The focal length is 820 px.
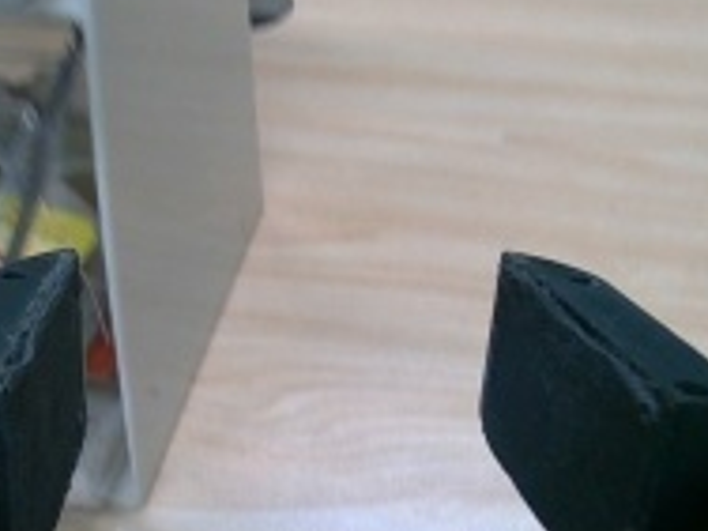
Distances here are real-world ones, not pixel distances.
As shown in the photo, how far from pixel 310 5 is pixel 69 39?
0.267 meters

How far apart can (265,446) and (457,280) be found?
3.44 inches

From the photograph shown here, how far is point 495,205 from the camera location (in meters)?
0.303

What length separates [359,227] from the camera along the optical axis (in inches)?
11.54

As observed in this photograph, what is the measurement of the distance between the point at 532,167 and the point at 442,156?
3.3 cm

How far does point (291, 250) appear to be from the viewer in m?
0.285

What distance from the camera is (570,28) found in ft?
1.267

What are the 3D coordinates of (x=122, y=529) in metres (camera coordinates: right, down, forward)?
(-0.061, 0.070, 0.209)

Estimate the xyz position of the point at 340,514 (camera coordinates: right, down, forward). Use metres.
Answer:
(-0.004, 0.065, 0.216)

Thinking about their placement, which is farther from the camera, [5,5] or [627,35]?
[627,35]

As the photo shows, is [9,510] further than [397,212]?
No

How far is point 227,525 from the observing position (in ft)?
0.695

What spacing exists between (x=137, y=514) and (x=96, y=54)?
12.4 cm

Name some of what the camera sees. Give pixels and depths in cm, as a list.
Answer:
- box (163, 118): 19.0 cm

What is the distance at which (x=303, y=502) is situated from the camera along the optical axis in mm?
218

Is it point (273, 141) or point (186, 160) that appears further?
point (273, 141)

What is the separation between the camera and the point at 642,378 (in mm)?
79

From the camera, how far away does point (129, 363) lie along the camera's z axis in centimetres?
19.0
